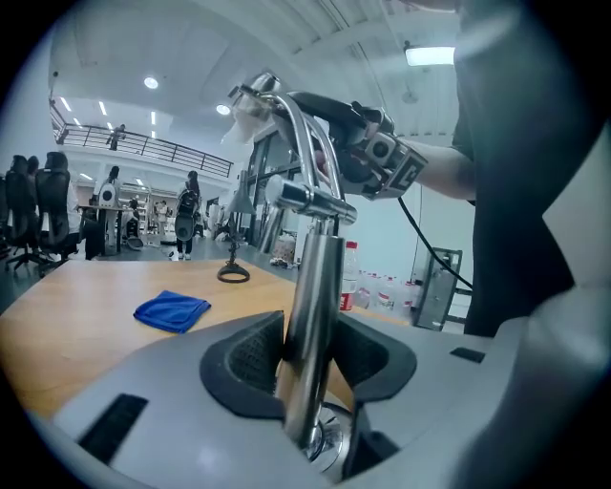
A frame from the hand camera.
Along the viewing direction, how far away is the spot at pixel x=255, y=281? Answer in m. 0.602
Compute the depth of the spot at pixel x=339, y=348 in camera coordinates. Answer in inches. 3.4
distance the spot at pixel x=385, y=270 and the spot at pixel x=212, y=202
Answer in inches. 253.0
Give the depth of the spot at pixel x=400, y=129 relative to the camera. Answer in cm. 177.2
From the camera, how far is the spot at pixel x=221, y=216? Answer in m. 4.959
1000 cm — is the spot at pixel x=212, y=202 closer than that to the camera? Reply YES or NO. YES
